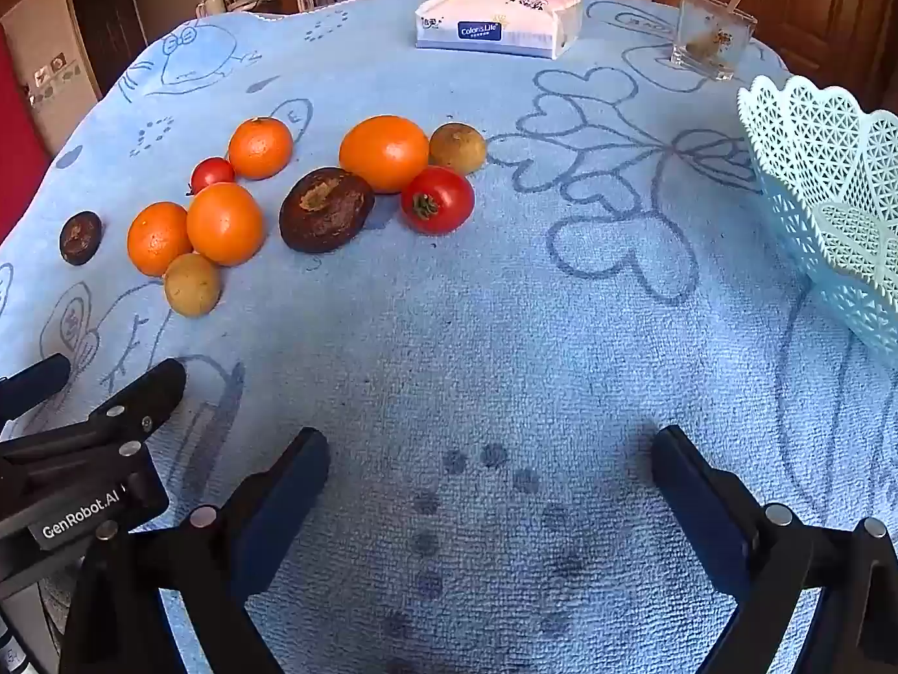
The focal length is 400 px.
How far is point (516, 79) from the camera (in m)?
0.237
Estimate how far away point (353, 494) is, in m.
0.100
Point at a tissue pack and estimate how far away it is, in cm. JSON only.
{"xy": [524, 17], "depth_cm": 23.8}
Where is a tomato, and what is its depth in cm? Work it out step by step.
Location: (437, 201)
Endpoints: (412, 226), (462, 176)
Size in pixels = sqrt((462 - 412)^2 + (226 - 176)^2) = 71 px
True size ≈ 2.7 cm
Distance = focal length * true size / size in pixels = 400 * 2.7 / 71 = 15.2 cm
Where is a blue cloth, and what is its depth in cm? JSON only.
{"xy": [488, 570], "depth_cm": 8.7}
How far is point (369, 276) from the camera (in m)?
0.147
